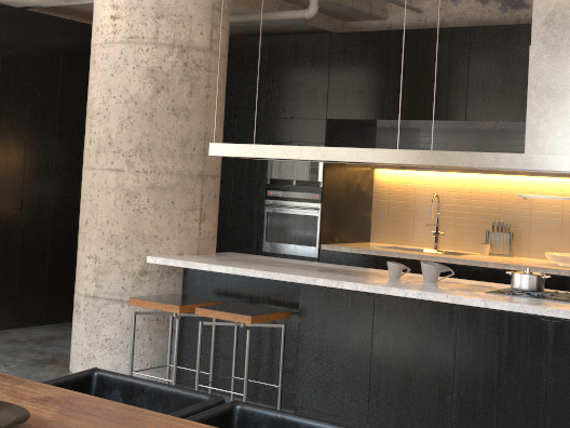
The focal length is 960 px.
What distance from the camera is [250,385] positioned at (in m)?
6.81

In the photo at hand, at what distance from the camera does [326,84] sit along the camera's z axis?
9304 millimetres

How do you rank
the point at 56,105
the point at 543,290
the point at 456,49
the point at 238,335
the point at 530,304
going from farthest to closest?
the point at 56,105 > the point at 456,49 > the point at 238,335 > the point at 543,290 > the point at 530,304

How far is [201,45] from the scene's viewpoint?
713cm

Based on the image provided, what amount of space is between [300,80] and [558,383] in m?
4.96

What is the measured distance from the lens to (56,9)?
965 centimetres

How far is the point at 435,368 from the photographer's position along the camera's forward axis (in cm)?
565

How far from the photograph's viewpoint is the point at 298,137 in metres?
9.49

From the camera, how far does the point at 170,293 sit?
7.12m

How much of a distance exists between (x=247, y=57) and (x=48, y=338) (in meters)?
3.44

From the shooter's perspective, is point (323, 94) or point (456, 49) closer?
point (456, 49)

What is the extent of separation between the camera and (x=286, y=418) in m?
3.43

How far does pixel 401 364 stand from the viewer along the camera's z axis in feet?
19.0

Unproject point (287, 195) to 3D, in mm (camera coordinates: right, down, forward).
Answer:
(26, -192, 9568)

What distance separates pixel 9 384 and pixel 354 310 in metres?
2.82

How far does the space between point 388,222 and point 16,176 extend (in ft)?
12.4

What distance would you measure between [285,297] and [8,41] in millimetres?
3975

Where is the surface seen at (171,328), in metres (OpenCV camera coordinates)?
(-0.81, 0.80, 6.87)

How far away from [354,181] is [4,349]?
12.5 feet

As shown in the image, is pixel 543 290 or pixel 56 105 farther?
pixel 56 105

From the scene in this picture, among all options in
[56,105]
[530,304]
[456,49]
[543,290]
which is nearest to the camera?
[530,304]

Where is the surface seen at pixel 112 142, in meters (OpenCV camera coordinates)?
(-1.28, -0.53, 7.07)
